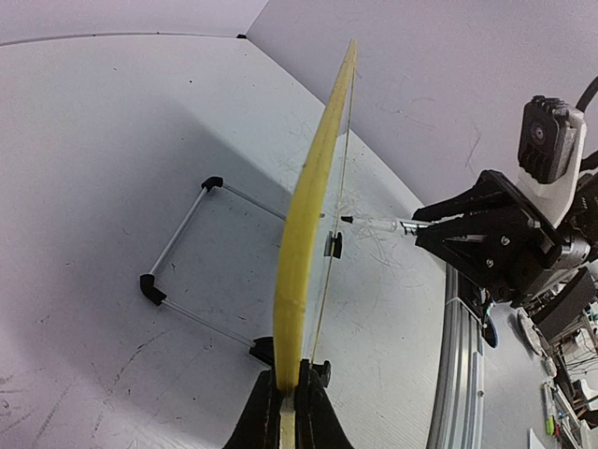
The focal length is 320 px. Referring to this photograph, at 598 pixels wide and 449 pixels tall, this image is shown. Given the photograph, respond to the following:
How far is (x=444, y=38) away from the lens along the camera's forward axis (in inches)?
22.99

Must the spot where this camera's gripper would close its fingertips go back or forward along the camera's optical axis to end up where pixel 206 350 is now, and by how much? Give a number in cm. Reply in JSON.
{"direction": "forward", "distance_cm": 12.5}

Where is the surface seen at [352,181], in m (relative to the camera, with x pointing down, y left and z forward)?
(-0.066, -0.108, 0.549)

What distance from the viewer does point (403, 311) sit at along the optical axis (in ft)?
1.309

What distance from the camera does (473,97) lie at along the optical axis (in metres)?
0.608

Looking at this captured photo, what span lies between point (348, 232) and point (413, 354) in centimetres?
18.8

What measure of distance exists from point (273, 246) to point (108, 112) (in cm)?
23.7

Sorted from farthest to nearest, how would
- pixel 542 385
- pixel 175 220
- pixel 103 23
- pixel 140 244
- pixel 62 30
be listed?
pixel 542 385
pixel 103 23
pixel 62 30
pixel 175 220
pixel 140 244

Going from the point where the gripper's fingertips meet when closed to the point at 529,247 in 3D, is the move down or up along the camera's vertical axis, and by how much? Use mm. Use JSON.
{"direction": "up", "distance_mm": 31}

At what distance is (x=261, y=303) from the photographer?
0.277 m

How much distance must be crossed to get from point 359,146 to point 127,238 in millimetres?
557

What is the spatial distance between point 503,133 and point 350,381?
2.123ft

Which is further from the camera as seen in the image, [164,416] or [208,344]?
[208,344]

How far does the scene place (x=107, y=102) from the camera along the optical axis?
1.013ft

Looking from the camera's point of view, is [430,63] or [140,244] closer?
[140,244]

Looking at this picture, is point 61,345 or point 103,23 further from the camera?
point 103,23

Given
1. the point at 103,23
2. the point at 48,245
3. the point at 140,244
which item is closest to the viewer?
the point at 48,245

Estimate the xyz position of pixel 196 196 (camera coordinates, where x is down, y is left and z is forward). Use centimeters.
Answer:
(-2.2, 9.5, 30.9)

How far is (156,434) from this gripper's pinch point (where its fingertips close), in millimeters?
138

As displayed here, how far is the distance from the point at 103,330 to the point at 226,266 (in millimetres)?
126

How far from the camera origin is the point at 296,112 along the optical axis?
23.38 inches

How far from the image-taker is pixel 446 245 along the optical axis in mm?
195

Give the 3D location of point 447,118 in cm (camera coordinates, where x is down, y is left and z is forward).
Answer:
(-23.2, -36.2, 65.2)

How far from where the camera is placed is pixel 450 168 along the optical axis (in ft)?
2.262

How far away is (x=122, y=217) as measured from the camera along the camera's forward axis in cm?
24.2

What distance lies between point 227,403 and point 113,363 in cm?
8.6

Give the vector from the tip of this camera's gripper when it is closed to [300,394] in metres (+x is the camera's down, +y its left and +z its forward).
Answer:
(-0.006, -0.002, -0.019)
